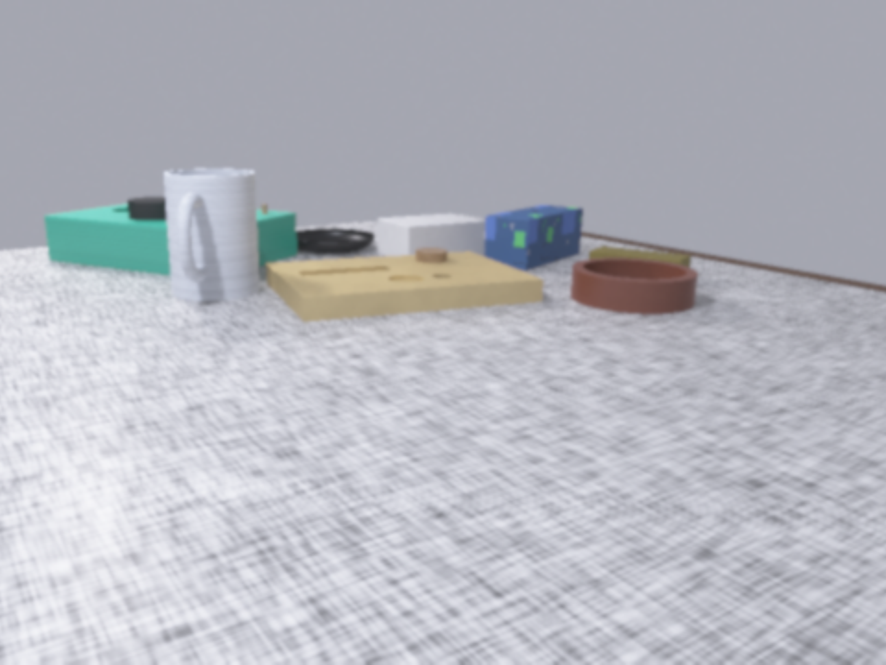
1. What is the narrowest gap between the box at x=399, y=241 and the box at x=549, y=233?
0.9 inches
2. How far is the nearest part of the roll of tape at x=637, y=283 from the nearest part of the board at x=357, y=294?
1.0 inches
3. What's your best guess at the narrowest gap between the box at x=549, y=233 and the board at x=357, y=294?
1.2 inches
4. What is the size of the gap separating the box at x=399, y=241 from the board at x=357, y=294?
1.7 inches
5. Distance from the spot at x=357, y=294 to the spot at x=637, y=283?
7.8 inches
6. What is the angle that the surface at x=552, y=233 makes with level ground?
90 deg
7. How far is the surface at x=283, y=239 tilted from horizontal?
90 deg
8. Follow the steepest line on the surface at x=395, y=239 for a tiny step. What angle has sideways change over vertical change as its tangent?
0 deg
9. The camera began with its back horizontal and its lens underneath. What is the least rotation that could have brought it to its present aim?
74 deg
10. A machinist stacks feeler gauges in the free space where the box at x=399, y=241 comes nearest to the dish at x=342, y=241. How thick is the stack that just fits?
0.4 inches
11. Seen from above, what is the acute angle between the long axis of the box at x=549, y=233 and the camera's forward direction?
34 deg
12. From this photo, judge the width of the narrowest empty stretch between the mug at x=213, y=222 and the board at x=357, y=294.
0.4 inches
